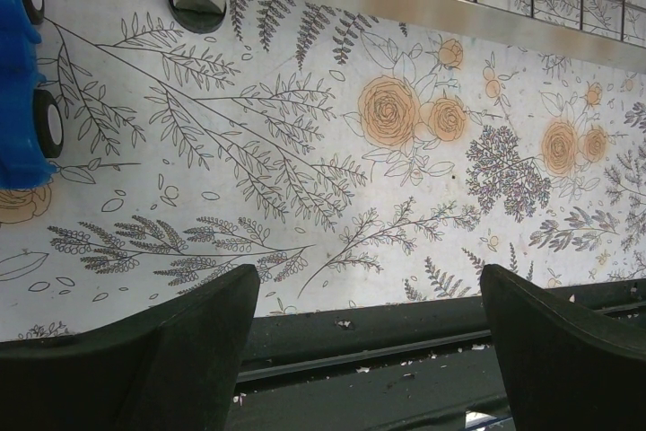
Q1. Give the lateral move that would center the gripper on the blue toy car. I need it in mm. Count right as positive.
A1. -113

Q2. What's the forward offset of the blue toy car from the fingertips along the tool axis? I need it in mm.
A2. 26

